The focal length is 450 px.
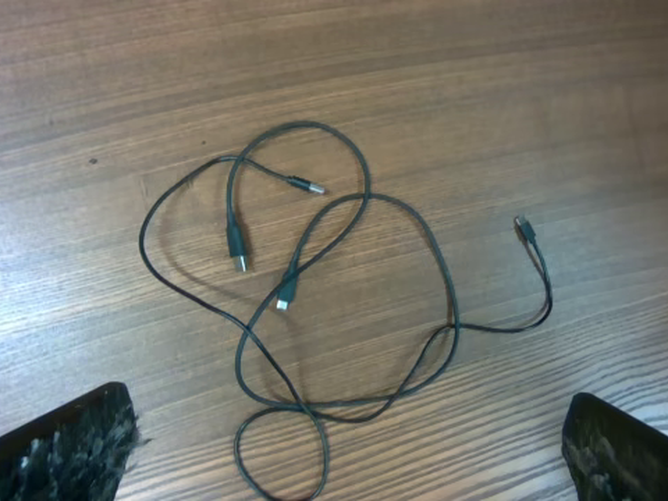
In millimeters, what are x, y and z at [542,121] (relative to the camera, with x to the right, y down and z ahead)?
(207, -128, 437)

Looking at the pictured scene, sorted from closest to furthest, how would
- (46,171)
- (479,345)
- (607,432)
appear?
(607,432) < (46,171) < (479,345)

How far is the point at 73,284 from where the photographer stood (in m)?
0.360

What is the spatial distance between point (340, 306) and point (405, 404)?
0.103 meters

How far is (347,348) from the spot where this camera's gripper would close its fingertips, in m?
0.298

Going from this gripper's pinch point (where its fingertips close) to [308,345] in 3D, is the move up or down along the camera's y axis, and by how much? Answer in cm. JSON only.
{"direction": "down", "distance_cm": 4.7}

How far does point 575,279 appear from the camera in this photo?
428 millimetres

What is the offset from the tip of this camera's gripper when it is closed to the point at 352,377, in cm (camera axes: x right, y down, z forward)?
(1.3, 7.5, 29.2)

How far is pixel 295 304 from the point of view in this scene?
15.17 inches

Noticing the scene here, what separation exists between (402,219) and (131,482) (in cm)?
30.6

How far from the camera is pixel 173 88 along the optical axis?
38.6cm

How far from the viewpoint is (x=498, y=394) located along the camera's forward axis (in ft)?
1.330

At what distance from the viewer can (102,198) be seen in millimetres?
369

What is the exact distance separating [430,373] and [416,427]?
48 millimetres

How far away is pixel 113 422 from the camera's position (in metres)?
0.090

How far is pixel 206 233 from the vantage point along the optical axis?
379mm

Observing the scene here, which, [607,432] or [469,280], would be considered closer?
[607,432]

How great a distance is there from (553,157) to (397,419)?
0.958ft

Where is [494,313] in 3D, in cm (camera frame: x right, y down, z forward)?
(15.0, 5.9, 41.2)

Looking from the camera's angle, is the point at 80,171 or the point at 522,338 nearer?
the point at 80,171

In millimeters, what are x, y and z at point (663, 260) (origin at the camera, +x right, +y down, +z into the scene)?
(339, 11, 445)

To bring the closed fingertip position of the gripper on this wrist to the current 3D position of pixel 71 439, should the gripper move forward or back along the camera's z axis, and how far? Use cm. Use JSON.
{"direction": "back", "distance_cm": 1.9}

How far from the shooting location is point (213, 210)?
0.382 meters

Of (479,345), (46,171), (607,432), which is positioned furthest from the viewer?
(479,345)

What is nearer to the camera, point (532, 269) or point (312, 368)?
point (312, 368)

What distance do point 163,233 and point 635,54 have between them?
1.664 ft

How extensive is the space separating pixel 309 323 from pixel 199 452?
0.134 meters
